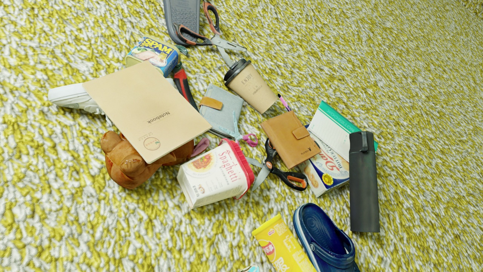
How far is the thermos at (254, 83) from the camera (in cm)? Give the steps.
Edge pixels: (230, 67), (274, 102)
Physical size across the line of sight ≈ 14.7 cm
Size in the image = √((274 - 230)² + (102 - 67)²) = 56 px
Focal length ≈ 350 px
Distance = focal length · physical size / size in the image = 350 · 14.7 / 56 = 91.9 cm
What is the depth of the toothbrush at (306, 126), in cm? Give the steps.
Edge pixels: (279, 98), (319, 145)
Physical size across the line of sight ≈ 16.0 cm
Size in the image = √((319 - 279)² + (145 - 98)²) = 62 px
Distance = focal length · physical size / size in the image = 350 · 16.0 / 62 = 90.3 cm
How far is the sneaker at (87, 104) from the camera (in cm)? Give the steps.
Edge pixels: (47, 96), (176, 88)
Physical size across the line of sight ≈ 26.4 cm
Size in the image = √((176 - 47)² + (96 - 88)²) = 129 px
Distance = focal length · physical size / size in the image = 350 · 26.4 / 129 = 71.6 cm
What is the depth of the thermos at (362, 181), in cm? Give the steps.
Edge pixels: (361, 131), (365, 232)
Physical size across the line of sight ≈ 24.7 cm
Size in the image = √((365 - 361)² + (232 - 131)²) = 101 px
Distance = focal length · physical size / size in the image = 350 · 24.7 / 101 = 85.6 cm
